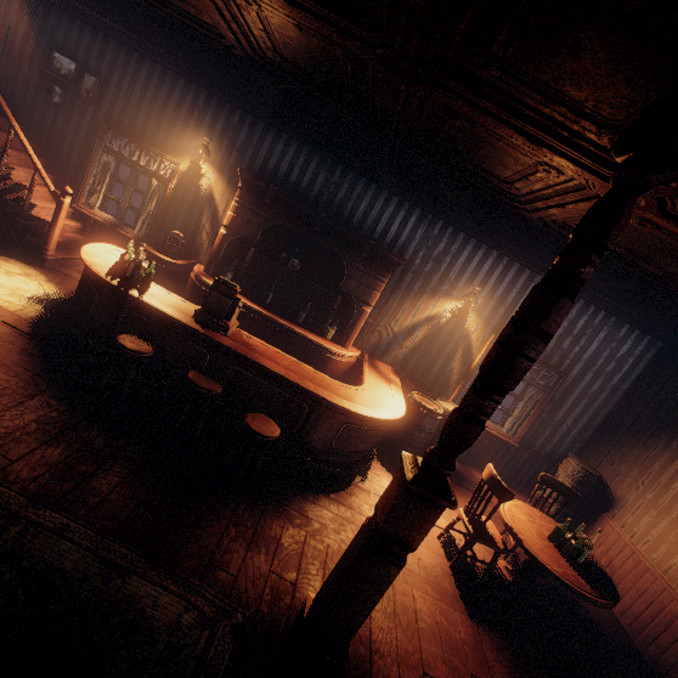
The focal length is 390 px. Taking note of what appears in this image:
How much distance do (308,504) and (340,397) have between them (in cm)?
129

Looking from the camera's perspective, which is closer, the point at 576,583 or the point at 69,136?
the point at 576,583

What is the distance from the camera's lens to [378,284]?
22.3 ft

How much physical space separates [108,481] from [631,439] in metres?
7.76

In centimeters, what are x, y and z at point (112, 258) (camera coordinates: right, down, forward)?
(-311, -111, 527)

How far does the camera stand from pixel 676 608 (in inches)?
193

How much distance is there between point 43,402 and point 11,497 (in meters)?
1.21

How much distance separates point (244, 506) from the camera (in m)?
3.85

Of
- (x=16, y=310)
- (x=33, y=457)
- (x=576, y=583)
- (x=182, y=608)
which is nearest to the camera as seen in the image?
(x=182, y=608)

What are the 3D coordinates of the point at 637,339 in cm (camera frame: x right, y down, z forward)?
(537, 1, 709)

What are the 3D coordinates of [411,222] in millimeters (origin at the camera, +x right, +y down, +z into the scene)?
(1283, -2064, 6903)

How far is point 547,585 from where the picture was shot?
17.5 feet

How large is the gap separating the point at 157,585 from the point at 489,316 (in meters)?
6.38

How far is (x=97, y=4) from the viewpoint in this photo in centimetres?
571

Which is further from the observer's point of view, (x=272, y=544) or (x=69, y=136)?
(x=69, y=136)

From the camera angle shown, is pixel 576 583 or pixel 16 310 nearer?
pixel 576 583

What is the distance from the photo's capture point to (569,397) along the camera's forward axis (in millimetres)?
7425

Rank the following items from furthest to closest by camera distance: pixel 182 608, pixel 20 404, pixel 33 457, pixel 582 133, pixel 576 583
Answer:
pixel 576 583 → pixel 20 404 → pixel 33 457 → pixel 182 608 → pixel 582 133

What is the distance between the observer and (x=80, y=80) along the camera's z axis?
22.1 feet

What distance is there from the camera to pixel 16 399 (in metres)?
3.60

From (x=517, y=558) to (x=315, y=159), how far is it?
275 inches

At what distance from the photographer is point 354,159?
262 inches

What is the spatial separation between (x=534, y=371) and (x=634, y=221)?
4531 millimetres
